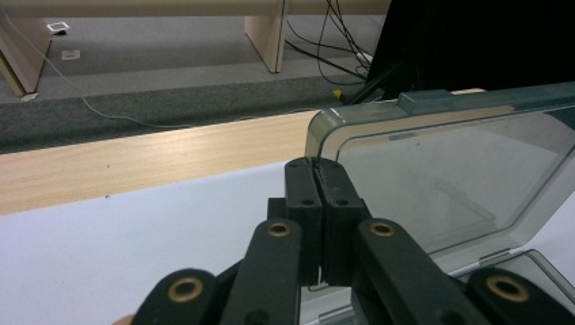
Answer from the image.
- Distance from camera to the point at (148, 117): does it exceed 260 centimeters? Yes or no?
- No.
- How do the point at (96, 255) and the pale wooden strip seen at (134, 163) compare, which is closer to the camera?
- The point at (96, 255), it seems.
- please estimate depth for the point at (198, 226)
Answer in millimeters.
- Approximately 245 millimeters.
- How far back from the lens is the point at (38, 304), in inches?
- Roughly 7.5 inches.
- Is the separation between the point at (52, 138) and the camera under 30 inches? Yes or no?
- No.
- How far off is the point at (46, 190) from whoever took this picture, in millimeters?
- It's about 274 millimeters away.
